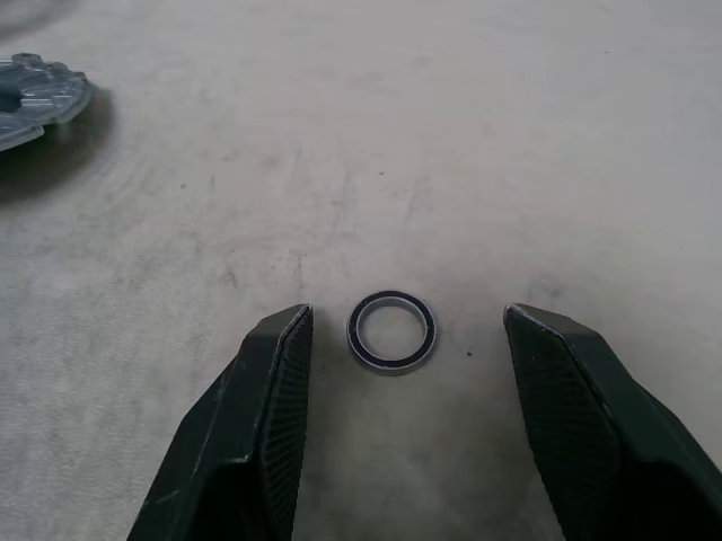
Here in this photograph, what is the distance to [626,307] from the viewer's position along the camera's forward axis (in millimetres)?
112

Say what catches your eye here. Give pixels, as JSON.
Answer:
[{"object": "small ring", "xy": [393, 330]}]

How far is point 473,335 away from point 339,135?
79 millimetres

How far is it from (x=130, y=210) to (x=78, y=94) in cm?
4.6

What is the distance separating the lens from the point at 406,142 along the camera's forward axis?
0.476 ft

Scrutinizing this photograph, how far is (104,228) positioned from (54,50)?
10.5 cm

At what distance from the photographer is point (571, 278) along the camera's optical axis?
0.382 feet

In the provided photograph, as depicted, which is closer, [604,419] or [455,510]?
[604,419]

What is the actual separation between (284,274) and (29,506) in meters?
0.07

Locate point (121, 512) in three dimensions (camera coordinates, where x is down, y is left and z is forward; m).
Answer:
(0.046, 0.045, 0.085)

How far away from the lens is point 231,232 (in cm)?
12.6

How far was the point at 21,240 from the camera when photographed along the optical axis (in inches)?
4.83

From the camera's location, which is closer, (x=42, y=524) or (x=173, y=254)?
(x=42, y=524)

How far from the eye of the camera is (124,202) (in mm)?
131

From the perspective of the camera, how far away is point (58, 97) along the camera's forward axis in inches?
5.38

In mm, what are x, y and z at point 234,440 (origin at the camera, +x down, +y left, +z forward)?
(23, 16, 61)

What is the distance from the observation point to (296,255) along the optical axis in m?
0.12

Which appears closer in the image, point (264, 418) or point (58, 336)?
point (264, 418)
